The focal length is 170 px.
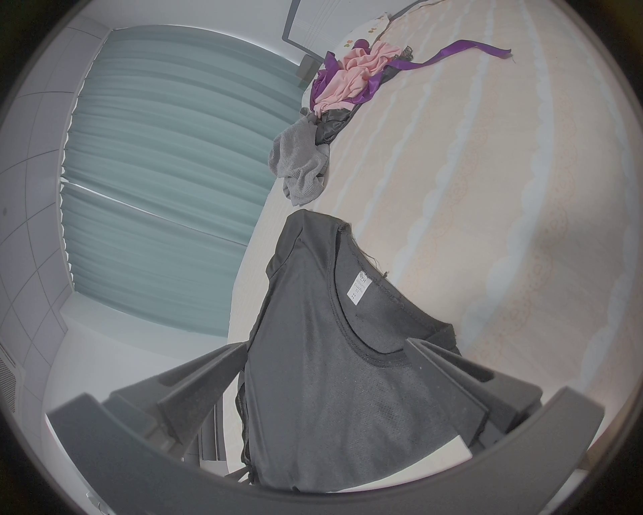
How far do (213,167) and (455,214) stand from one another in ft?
5.496

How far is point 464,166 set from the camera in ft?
0.353

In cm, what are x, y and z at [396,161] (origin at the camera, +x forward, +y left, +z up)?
(18.1, -9.0, 11.4)

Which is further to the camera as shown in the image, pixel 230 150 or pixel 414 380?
pixel 230 150

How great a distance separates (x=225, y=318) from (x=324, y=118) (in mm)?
2475

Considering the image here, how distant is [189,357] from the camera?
1.779 m

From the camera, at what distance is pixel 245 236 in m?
1.641

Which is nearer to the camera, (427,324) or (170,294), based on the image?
(427,324)

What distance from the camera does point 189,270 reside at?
1.609m

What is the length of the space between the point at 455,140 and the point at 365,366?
222 mm

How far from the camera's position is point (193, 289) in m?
1.741

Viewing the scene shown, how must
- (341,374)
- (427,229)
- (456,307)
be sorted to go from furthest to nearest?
1. (341,374)
2. (427,229)
3. (456,307)

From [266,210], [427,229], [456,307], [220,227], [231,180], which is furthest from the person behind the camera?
[220,227]

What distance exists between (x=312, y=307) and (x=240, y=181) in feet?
4.968

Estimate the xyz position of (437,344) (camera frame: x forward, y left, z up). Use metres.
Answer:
(0.094, -0.077, -0.057)

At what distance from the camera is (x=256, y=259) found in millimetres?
770

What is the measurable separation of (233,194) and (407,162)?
5.199 feet

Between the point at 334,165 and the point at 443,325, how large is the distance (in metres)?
0.337

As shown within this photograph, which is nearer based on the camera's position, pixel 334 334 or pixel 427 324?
pixel 427 324

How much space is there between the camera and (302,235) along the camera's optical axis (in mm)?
322

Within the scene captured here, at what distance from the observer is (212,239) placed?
153.9cm

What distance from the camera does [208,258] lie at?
1.618 metres

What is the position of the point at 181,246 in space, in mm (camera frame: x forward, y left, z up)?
(1454, 1405, 118)
